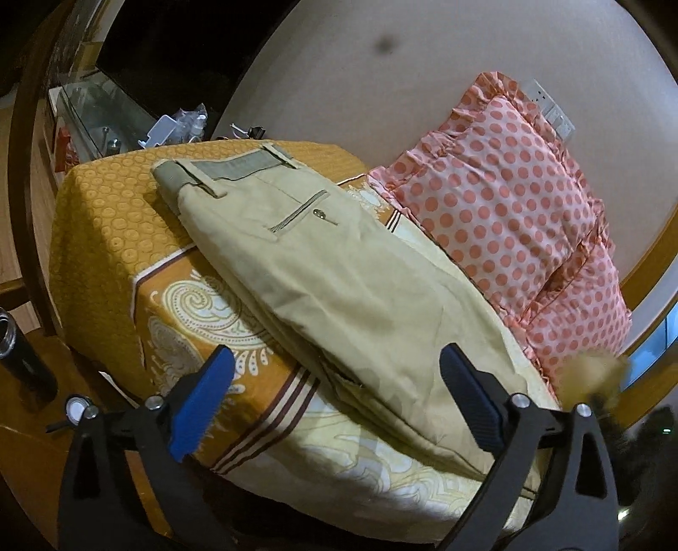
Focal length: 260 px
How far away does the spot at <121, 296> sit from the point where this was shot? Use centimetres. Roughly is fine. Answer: 12 cm.
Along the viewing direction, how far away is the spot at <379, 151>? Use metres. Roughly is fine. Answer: 0.60 m.
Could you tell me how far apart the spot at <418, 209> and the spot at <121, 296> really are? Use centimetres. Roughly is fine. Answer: 51 cm.
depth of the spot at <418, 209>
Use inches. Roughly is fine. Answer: 20 in.
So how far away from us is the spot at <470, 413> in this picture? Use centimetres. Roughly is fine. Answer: 8 cm.
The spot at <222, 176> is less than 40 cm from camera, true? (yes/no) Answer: Yes.
